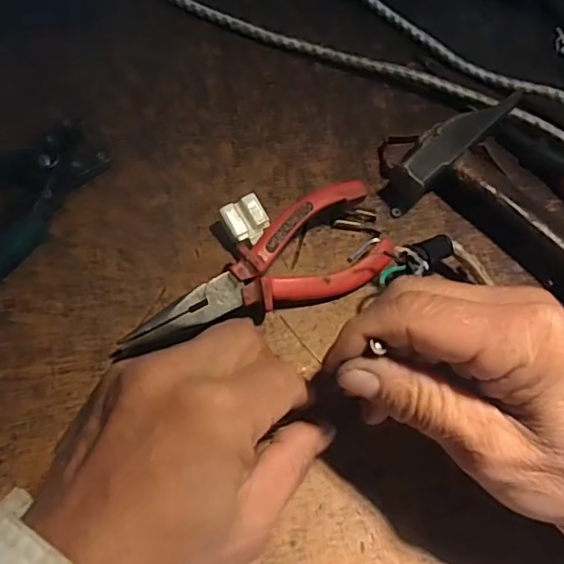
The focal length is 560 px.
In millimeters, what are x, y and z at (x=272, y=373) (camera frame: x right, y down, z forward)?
(-4, 35, 214)

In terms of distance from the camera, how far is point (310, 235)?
311 mm

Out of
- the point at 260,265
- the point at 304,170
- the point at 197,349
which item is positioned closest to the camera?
the point at 197,349

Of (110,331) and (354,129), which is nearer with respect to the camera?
(110,331)

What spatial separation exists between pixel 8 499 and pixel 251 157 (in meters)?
0.214

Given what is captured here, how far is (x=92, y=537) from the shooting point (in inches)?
7.08

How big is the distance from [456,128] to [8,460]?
0.284 metres

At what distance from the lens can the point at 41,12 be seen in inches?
14.40

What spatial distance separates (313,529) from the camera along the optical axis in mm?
254

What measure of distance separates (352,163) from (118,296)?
6.16 inches

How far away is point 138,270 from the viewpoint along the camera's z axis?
294 mm

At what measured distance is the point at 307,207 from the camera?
11.41 inches

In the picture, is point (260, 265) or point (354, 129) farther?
point (354, 129)

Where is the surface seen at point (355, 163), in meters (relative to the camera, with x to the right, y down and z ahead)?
(0.044, -0.072, 0.334)

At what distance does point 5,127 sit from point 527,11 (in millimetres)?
361

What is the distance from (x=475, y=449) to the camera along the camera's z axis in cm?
20.1

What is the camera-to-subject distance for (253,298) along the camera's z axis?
27.7 cm

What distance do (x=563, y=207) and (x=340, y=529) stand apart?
0.226 meters

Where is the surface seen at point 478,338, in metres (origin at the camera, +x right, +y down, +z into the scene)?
(0.068, 0.019, 0.194)

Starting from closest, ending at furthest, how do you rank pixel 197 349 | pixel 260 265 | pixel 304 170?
pixel 197 349 < pixel 260 265 < pixel 304 170

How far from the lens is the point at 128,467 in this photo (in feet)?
0.618

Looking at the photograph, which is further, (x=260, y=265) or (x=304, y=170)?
(x=304, y=170)

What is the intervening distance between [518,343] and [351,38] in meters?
0.263
